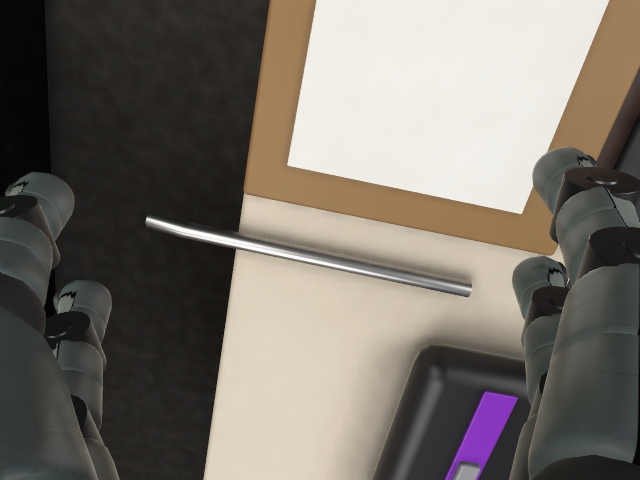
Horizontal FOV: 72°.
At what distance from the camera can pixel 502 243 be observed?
1.125 ft

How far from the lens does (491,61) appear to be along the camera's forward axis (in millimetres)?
289

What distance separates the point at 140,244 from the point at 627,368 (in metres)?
1.225

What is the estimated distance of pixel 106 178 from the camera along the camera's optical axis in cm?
109.5

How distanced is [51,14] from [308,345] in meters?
0.995

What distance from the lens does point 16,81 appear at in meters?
0.903

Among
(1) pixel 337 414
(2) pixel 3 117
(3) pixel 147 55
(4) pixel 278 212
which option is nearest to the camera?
(4) pixel 278 212

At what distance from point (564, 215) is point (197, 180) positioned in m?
1.066

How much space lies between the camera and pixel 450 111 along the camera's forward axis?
302 mm

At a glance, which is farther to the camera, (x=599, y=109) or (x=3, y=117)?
(x=3, y=117)

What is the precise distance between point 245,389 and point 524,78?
0.345 meters

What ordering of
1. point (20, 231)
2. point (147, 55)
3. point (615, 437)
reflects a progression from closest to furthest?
point (615, 437) → point (20, 231) → point (147, 55)

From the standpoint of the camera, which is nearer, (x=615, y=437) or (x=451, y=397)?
(x=615, y=437)

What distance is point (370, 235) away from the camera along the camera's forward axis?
13.72 inches

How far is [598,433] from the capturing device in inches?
1.80

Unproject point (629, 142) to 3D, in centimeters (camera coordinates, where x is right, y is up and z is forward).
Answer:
(22.5, 7.1, 31.8)

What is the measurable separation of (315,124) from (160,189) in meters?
0.890

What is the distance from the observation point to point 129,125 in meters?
1.043

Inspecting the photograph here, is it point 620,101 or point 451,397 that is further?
point 451,397

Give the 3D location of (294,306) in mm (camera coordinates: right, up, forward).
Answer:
(-22, -57, 376)

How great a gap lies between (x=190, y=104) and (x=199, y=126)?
52 millimetres

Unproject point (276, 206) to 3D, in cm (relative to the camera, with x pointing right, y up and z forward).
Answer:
(-3.4, 2.6, 34.1)

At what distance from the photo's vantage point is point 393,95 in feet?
0.982
